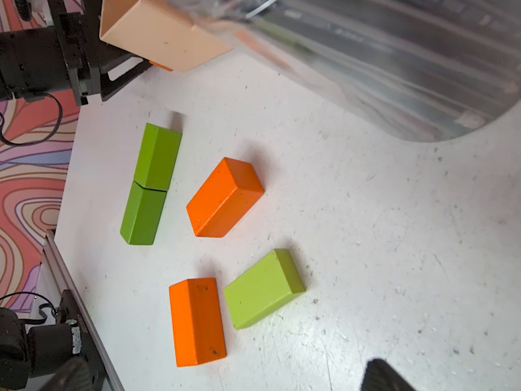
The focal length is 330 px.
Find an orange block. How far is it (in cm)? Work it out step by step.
Pixel: (230, 192)
Edge pixels: (193, 230), (252, 166)
Apparent size = sqrt((252 - 193)^2 + (230 - 166)^2) = 87 px
Actual size: about 6.7 cm
Distance from the camera = focal length * actual size / apparent size = 330 * 6.7 / 87 = 25.4 cm
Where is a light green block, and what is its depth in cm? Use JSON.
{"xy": [269, 285], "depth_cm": 22.0}
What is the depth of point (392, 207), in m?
0.18
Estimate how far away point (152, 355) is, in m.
0.34
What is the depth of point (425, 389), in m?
0.16
